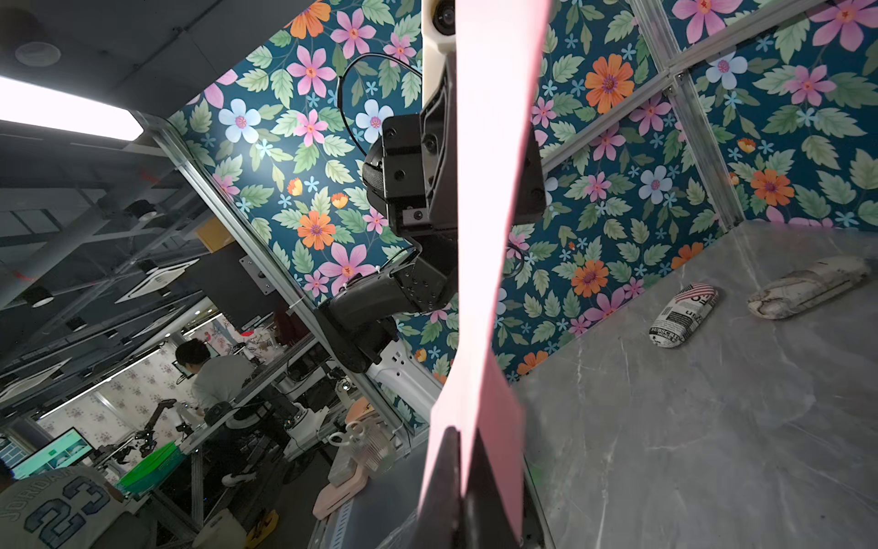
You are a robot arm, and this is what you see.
<question>Looking at this picture, how long is the printed pouch? A rough figure will do.</question>
<answer>About 164 mm.</answer>
<question>What distance separates the printed pouch from the camera? A rough figure will do.</question>
<answer>602 mm.</answer>
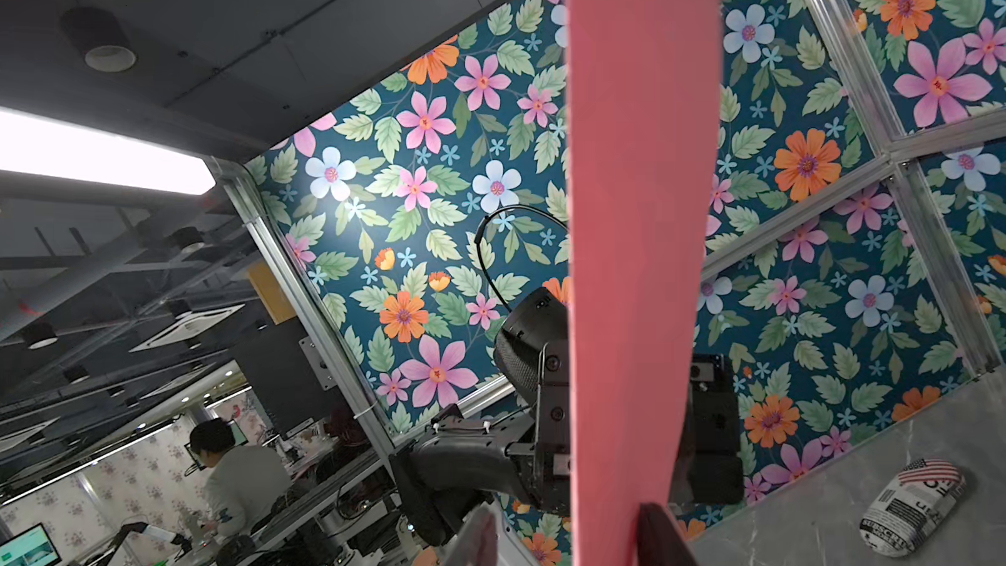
<question>Looking at this picture, how long is the small flag-printed packet? A rough figure will do.</question>
<answer>About 167 mm.</answer>
<question>What distance separates the small flag-printed packet from the camera? A rough figure will do.</question>
<answer>557 mm.</answer>
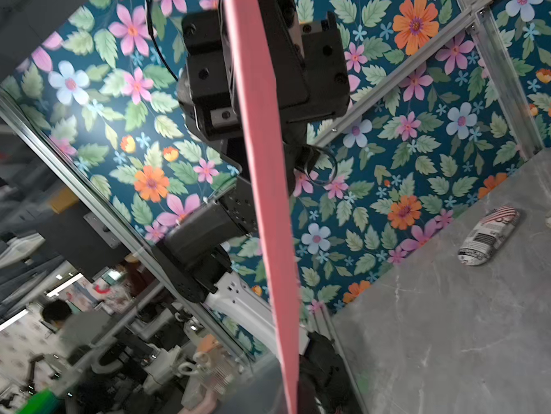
<question>Looking at this picture, how long is the crushed can? A rough figure will do.</question>
<answer>About 167 mm.</answer>
<question>What distance separates the crushed can from the camera? A rough figure will do.</question>
<answer>590 mm.</answer>
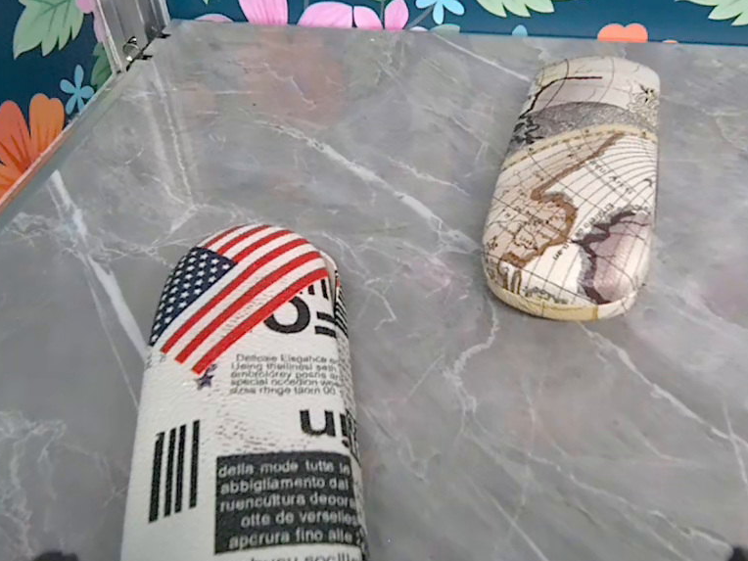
<question>What distance separates the map-print case from the camera? A rough figure will do.</question>
<answer>240 mm.</answer>
